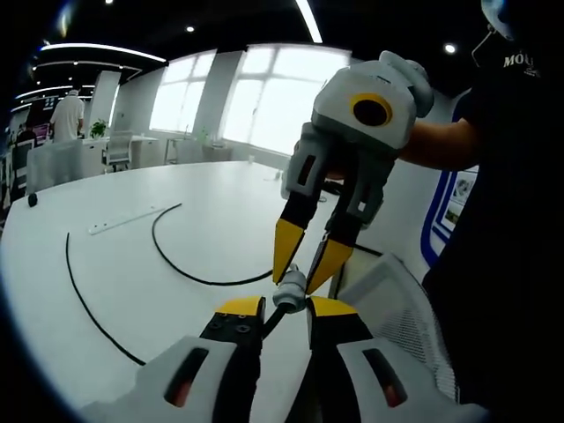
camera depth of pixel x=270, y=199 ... 0.969 m
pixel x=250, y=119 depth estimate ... 2.661 m
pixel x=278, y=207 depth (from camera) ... 0.883 m
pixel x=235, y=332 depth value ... 0.067 m
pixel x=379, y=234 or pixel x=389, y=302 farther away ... pixel x=379, y=234
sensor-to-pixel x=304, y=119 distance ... 2.395 m
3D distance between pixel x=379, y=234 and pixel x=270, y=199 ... 2.017 m
